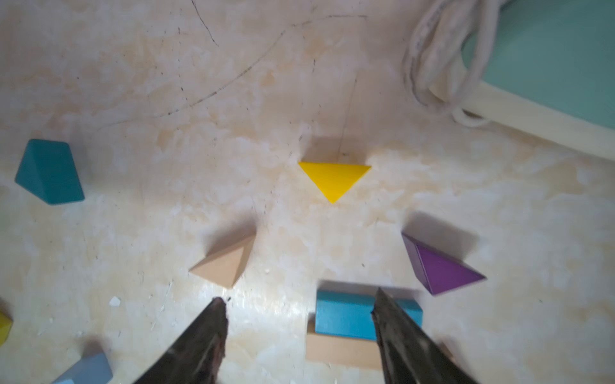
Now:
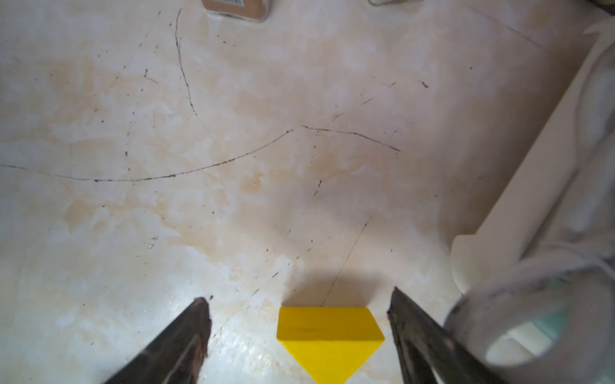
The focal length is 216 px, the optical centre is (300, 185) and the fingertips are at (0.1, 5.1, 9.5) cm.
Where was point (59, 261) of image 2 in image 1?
[162, 172]
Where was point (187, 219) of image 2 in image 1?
[231, 119]
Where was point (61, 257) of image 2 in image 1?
[162, 169]
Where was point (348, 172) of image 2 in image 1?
[333, 47]
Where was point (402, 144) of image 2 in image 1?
[367, 11]
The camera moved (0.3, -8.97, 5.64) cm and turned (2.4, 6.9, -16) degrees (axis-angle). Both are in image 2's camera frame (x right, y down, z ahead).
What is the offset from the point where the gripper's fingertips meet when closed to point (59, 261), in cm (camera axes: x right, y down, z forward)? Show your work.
In image 1: (162, 172)
Lens distortion: small
Without the rotation = (162, 172) rotated by (-2.4, -6.9, 16) degrees = (132, 136)
Parallax in y = 136 − 261 = -125 px
Pixels from centre = 136 − 185 = -49 px
Depth = (focal length × move down − pixels from centre × move ahead) ÷ parallax = (216 × (-8.97) − (-49) × 5.64) ÷ (-125) = (-1937.52 − (-276.36)) ÷ (-125) = -1661.16 ÷ (-125) = 13.3 cm
Right of the camera ≈ -14.9 cm
Down from the camera ≈ 4.4 cm
From the fingertips = (right, down, depth) − fingertips = (-14.9, 4.4, 13.3) − (0.1, 5.1, 9.5) = (-15.0, -0.7, 3.8) cm
Is that point where the fingertips would close? no
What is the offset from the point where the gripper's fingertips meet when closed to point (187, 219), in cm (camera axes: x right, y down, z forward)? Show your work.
In image 1: (231, 119)
Lens distortion: small
Without the rotation = (231, 119) rotated by (-2.4, -6.9, 16) degrees = (223, 106)
Parallax in y = 106 − 219 = -113 px
Pixels from centre = 106 − 185 = -79 px
Depth = (focal length × move down − pixels from centre × move ahead) ÷ parallax = (216 × (-8.97) − (-79) × 5.64) ÷ (-113) = (-1937.52 − (-445.56)) ÷ (-113) = -1491.96 ÷ (-113) = 13.2 cm
Right of the camera ≈ -7.0 cm
Down from the camera ≈ 1.9 cm
From the fingertips = (right, down, depth) − fingertips = (-7.0, 1.9, 13.2) − (0.1, 5.1, 9.5) = (-7.1, -3.2, 3.7) cm
Is that point where the fingertips would close? no
